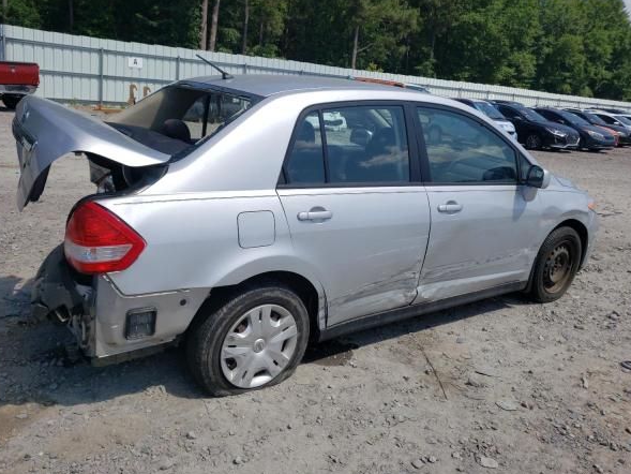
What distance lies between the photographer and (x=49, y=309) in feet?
10.5

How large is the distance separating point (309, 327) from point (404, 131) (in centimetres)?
139

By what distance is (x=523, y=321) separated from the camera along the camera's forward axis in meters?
4.89

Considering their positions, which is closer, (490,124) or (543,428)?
(543,428)

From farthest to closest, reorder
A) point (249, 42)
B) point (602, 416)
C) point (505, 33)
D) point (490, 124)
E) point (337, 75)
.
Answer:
1. point (505, 33)
2. point (249, 42)
3. point (337, 75)
4. point (490, 124)
5. point (602, 416)

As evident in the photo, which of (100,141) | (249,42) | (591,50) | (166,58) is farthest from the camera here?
(591,50)

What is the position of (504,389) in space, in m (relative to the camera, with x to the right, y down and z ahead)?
(1.18, 0.95, 3.82)

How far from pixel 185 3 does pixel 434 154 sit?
41931mm

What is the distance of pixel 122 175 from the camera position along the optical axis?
136 inches

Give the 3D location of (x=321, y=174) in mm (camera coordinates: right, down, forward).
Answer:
(37, -360, 3492)

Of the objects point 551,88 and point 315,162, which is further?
point 551,88

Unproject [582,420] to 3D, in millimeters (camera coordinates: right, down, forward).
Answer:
(1535, 1057, 3525)

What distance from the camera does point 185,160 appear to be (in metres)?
3.07

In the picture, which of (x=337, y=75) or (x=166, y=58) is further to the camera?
(x=337, y=75)

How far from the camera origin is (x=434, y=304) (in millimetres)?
4243

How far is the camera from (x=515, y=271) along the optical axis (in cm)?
474

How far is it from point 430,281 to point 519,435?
114 centimetres

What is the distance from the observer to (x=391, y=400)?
3591mm

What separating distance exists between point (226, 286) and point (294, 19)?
54.9m

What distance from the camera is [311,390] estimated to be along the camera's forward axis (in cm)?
361

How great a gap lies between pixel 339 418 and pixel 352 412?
110 millimetres

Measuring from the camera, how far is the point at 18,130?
11.2 feet

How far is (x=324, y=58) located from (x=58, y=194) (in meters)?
49.6
